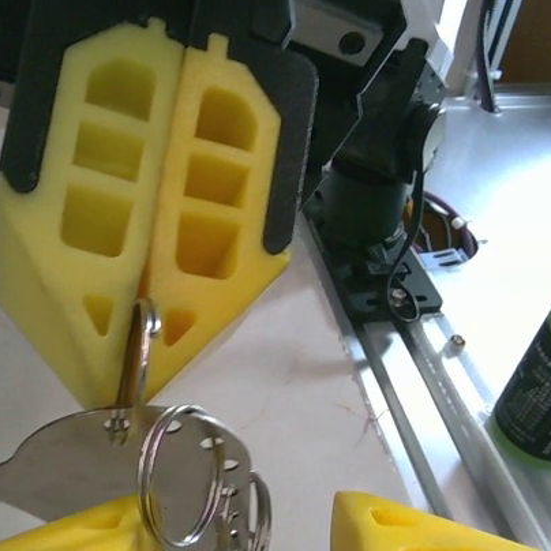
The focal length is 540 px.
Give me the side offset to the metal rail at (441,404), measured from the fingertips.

Roughly 121 millimeters right.

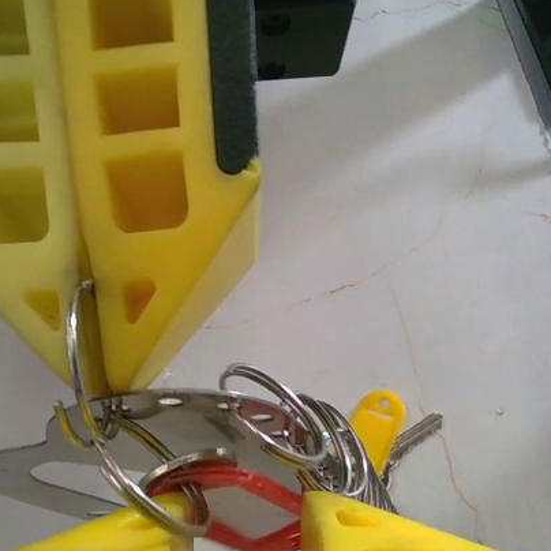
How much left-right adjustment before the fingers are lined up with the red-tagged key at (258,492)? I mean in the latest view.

Should be 2 millimeters right.

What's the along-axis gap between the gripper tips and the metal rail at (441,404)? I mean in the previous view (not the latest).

The metal rail at (441,404) is 204 millimeters ahead.

